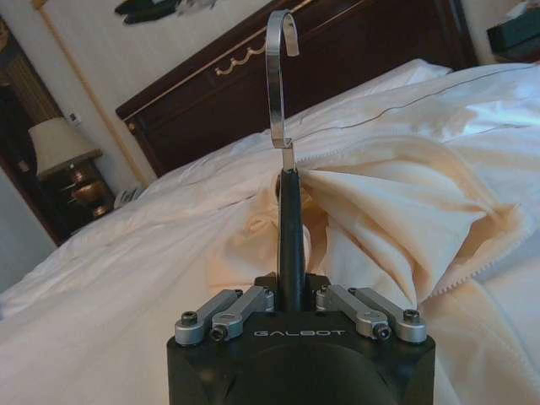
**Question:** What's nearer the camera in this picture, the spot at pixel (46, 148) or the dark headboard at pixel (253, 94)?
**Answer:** The dark headboard at pixel (253, 94) is closer.

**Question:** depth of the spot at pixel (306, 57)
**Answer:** Estimated at 1.58 meters.

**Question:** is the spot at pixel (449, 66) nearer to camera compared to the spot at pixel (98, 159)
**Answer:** Yes.

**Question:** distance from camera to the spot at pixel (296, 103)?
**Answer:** It's about 1.69 meters away.

